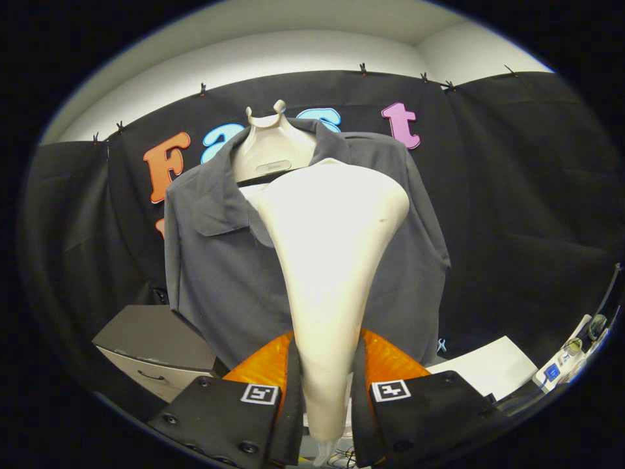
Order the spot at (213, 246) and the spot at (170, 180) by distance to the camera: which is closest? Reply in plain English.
The spot at (213, 246) sits closer.
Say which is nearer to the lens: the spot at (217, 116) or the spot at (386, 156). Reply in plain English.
I'd say the spot at (386, 156).
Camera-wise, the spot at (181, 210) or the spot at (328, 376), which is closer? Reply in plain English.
The spot at (328, 376) is the nearer one.
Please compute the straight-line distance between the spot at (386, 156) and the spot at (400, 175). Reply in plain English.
It's about 4.3 cm.
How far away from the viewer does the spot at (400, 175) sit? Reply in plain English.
Close to 30.4 cm.
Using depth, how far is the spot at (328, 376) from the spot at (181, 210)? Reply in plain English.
That's roughly 34.9 cm.
